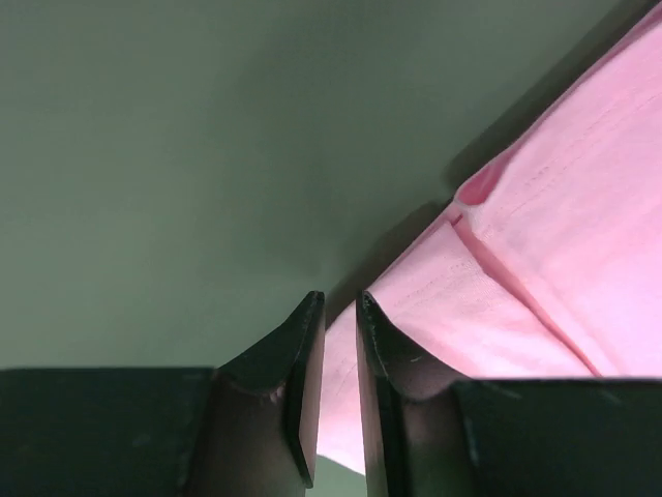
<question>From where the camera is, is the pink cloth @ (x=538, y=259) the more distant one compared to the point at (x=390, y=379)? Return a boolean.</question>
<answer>true</answer>
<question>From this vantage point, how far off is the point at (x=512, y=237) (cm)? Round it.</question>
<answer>about 14cm</answer>
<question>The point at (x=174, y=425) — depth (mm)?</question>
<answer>about 32mm</answer>
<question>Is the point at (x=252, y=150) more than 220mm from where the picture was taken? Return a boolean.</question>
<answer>false</answer>
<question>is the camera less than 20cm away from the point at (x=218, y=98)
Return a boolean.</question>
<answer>true</answer>
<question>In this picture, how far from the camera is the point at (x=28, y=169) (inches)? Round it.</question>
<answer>about 5in</answer>
